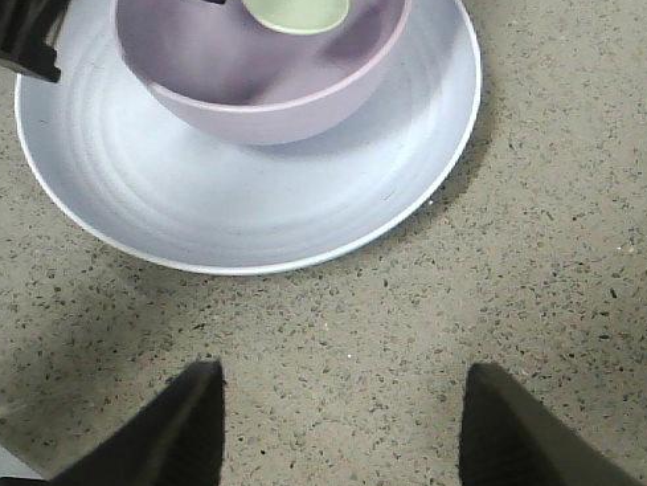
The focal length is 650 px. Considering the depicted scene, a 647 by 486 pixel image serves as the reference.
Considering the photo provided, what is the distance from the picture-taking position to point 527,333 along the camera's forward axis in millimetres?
282

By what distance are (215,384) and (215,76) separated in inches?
9.81

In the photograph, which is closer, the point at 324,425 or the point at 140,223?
the point at 324,425

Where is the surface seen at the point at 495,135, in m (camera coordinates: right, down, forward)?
(0.086, -0.054, 0.329)

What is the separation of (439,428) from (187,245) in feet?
0.43

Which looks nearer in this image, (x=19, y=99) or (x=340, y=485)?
(x=340, y=485)

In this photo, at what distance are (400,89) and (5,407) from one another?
0.23 metres

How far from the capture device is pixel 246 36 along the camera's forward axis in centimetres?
34.4

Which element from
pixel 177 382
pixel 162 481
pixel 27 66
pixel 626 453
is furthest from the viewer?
pixel 626 453

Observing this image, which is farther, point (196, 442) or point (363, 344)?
point (363, 344)

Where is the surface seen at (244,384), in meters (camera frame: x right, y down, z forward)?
(-0.033, 0.060, 0.278)

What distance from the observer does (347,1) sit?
1.070ft

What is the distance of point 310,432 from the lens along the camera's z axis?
0.878 ft

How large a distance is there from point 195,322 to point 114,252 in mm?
53

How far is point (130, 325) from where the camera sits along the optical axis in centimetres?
29.1

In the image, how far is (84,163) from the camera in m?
0.30

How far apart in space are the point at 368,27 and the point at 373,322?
0.498 ft

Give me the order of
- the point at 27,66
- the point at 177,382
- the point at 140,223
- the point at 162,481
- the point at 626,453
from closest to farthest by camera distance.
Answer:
the point at 162,481
the point at 177,382
the point at 27,66
the point at 626,453
the point at 140,223

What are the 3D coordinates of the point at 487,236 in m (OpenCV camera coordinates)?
(0.076, -0.003, 0.303)

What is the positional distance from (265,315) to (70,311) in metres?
0.09

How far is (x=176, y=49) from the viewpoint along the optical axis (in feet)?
1.05

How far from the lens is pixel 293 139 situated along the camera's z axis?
0.969 feet

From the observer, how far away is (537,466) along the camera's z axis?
84mm
